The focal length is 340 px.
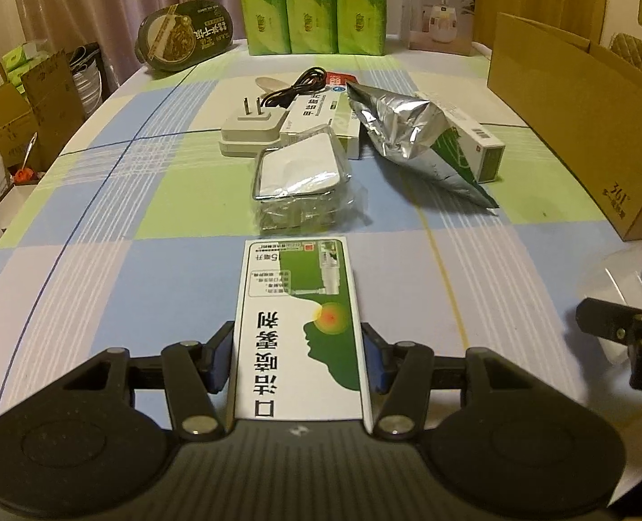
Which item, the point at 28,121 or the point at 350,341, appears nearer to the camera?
the point at 350,341

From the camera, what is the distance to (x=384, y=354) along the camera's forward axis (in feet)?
0.365

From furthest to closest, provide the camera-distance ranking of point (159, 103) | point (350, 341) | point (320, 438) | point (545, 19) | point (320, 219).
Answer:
1. point (545, 19)
2. point (159, 103)
3. point (320, 219)
4. point (350, 341)
5. point (320, 438)

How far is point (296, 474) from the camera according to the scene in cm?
5.0

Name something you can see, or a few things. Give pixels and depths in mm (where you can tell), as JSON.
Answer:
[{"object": "white plug adapter", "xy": [252, 133], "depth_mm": 285}, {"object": "black cable", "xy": [297, 86]}, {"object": "clear wrapped packet", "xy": [301, 182]}, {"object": "green-and-white medicine box", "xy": [301, 321], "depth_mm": 138}]

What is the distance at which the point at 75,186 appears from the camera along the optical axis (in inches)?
11.05

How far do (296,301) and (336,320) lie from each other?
2.0cm

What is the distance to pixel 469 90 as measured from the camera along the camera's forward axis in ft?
1.358

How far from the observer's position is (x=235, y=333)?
0.440ft

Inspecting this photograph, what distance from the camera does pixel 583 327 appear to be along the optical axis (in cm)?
13.6

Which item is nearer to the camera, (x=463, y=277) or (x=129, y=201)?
(x=463, y=277)

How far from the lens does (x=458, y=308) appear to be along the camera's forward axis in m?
0.185

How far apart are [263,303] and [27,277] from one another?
0.732ft

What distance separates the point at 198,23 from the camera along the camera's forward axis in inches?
18.80

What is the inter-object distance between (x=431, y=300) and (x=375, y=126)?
164mm

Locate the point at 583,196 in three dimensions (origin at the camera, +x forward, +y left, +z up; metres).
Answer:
(0.258, -0.266, 0.060)

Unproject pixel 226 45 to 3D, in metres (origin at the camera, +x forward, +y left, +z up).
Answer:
(0.547, 0.182, 0.424)

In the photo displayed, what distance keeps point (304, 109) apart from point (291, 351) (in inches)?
10.14
